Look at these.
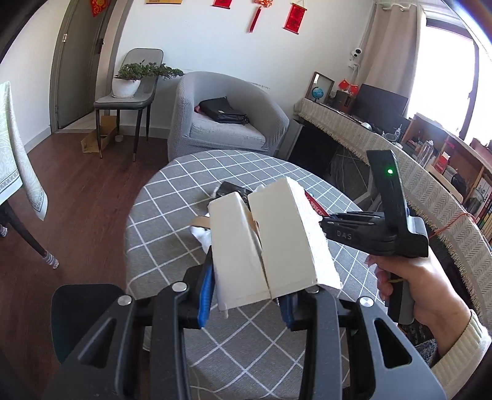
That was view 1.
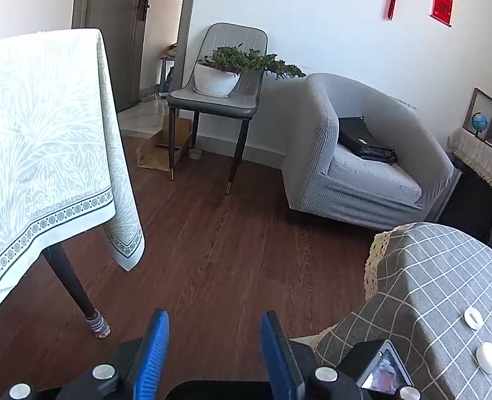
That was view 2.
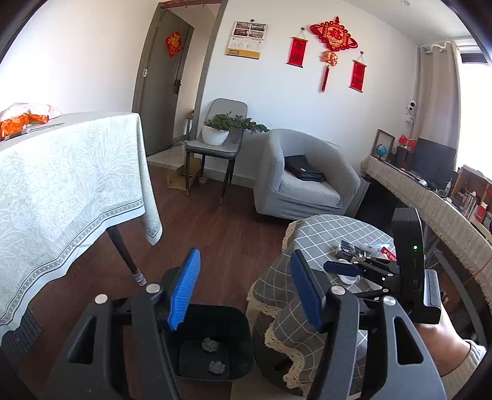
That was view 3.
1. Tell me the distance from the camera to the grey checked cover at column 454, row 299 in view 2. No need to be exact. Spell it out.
Thirty centimetres
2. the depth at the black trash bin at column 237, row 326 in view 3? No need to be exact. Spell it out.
Forty-nine centimetres
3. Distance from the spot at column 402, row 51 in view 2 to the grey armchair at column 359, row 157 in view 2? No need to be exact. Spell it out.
Eighty centimetres
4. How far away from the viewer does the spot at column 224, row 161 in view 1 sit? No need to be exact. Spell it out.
Thirty-eight centimetres
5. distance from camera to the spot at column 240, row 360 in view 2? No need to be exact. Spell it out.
Seventy centimetres
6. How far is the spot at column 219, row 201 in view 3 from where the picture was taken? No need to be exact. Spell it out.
One hundred fifty-six centimetres
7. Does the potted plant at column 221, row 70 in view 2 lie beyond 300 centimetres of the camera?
No
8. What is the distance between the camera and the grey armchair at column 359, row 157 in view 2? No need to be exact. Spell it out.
One hundred twenty-four centimetres
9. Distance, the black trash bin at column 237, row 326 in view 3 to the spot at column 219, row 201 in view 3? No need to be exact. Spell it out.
One hundred sixteen centimetres
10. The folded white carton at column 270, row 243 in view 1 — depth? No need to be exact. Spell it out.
Ten centimetres
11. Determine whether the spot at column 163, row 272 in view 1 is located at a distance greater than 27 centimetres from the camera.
No
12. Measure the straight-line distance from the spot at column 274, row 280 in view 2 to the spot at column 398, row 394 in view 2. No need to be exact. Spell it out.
Ninety-five centimetres
